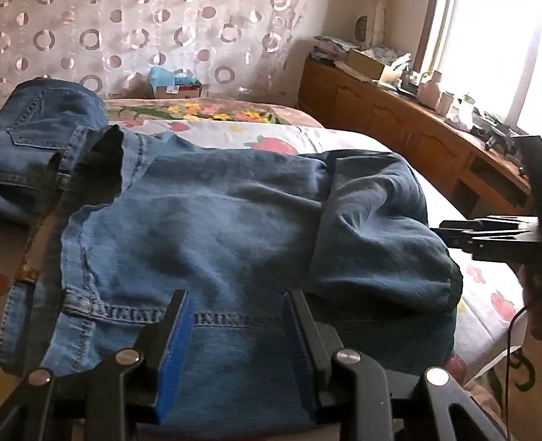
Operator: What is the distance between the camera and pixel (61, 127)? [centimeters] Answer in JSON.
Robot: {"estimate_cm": 26.7}
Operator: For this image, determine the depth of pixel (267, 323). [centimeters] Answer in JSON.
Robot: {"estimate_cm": 17.8}
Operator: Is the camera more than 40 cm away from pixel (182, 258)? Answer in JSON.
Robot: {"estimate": false}
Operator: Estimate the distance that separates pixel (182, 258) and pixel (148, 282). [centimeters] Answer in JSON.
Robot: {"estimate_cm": 2.9}
